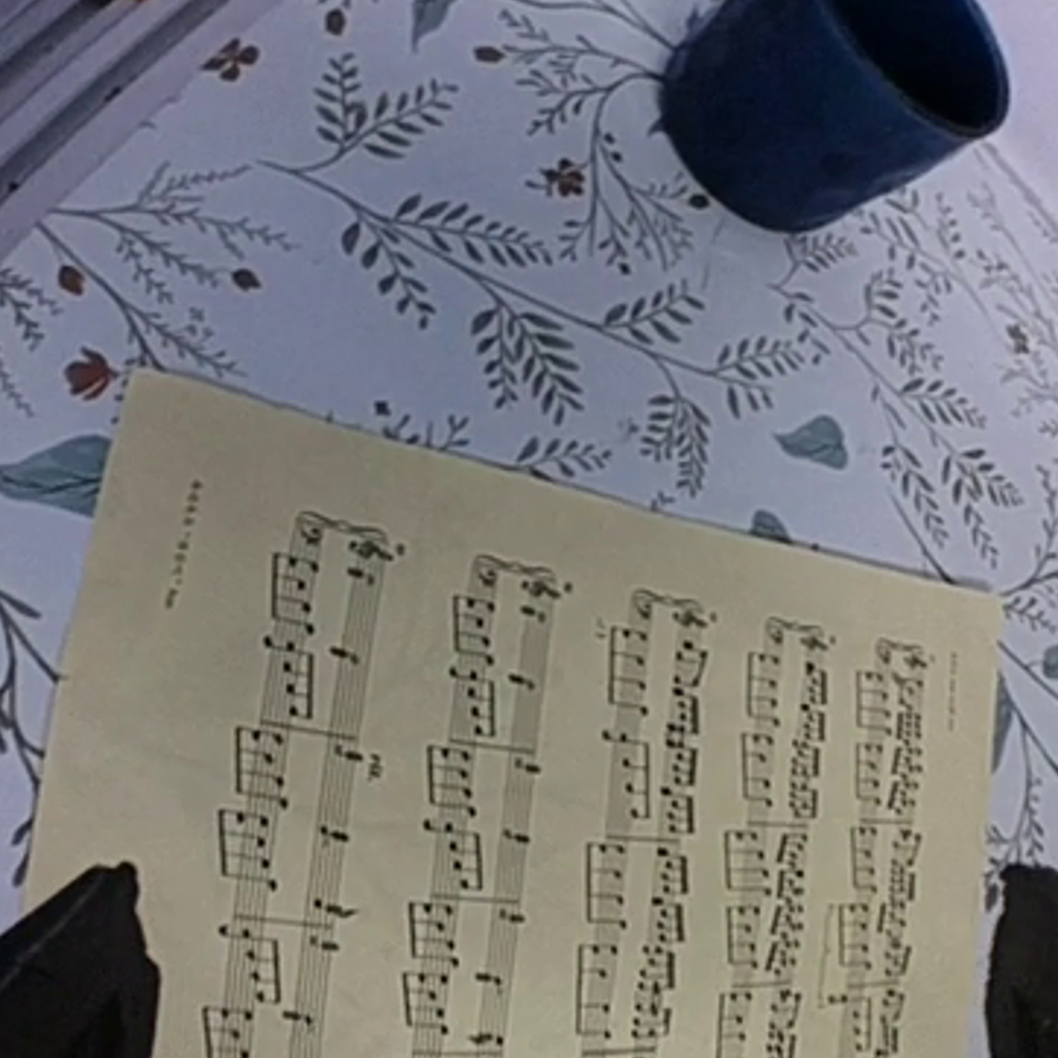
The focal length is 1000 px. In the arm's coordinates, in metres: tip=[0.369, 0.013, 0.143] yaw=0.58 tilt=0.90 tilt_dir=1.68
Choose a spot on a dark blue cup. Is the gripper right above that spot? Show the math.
Dark blue cup: at (840, 68)
Spot straight below the gripper: (271, 831)
Offset right in the image ≈ 0.117 m
Offset up in the image ≈ 0.196 m
Image right, in the arm's axes = (cos(yaw), sin(yaw)) = (cos(0.58), sin(0.58)) = (0.836, 0.548)
Image up, in the arm's axes = (-sin(yaw), cos(yaw)) = (-0.548, 0.836)
Move = offset right × image right + offset up × image up = 0.117 × (0.836, 0.548) + 0.196 × (-0.548, 0.836) = (-0.010, 0.228) m
Target = tip + move = (0.369, 0.013) + (-0.010, 0.228) = (0.359, 0.241) m
Distance to move = √((-0.010)² + 0.228²) = 0.228 m
Lined up (within 0.02 m)? 0.228 ≥ 0.02, so no
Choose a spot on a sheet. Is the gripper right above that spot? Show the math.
Sheet: at (547, 813)
Spot straight below the gripper: (271, 831)
Offset right in the image ≈ 0.071 m
Offset up in the image ≈ 0.005 m
Image right, in the arm's axes = (cos(yaw), sin(yaw)) = (cos(0.58), sin(0.58)) = (0.836, 0.548)
Image up, in the arm's axes = (-sin(yaw), cos(yaw)) = (-0.548, 0.836)
Move = offset right × image right + offset up × image up = 0.071 × (0.836, 0.548) + 0.005 × (-0.548, 0.836) = (0.057, 0.043) m
Target = tip + move = (0.369, 0.013) + (0.057, 0.043) = (0.426, 0.056) m
Distance to move = √(0.057² + 0.043²) = 0.071 m
Lined up (within 0.02 m)? 0.071 ≥ 0.02, so no
